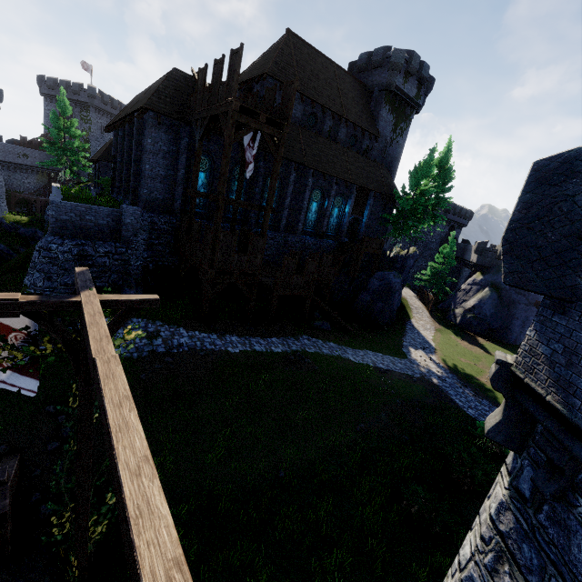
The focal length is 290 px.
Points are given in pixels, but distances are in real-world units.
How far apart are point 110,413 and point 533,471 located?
5.87 meters

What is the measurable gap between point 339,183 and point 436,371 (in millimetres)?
19086

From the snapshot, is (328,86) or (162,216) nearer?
(162,216)

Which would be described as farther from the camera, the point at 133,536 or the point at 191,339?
the point at 191,339

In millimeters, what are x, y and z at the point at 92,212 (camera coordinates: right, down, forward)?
(-11384, -4507, 16672)

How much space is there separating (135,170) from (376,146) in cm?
2637

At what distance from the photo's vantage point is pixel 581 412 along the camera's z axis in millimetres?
3430

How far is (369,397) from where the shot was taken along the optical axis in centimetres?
1680

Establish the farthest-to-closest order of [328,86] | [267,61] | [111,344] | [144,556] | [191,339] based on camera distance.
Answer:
[328,86] > [267,61] > [191,339] > [111,344] > [144,556]

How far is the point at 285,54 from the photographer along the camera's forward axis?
992 inches

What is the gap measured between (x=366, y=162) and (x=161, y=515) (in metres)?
34.0

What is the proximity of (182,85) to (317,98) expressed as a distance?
13.2 meters

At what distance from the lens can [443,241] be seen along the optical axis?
187ft

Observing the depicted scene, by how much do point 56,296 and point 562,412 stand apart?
25.2 ft

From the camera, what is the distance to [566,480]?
150 inches

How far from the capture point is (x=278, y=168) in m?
15.9

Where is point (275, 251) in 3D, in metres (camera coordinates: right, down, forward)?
(-1.40, -3.47, 25.53)

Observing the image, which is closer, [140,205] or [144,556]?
[144,556]

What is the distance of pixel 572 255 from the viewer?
12.7 ft

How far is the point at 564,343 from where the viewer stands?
3.87 meters

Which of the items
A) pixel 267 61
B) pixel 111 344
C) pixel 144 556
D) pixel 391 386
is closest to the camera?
pixel 144 556

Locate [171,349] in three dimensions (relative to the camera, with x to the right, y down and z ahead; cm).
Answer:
(-547, 268, 1332)

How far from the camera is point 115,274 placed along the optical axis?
17656 mm
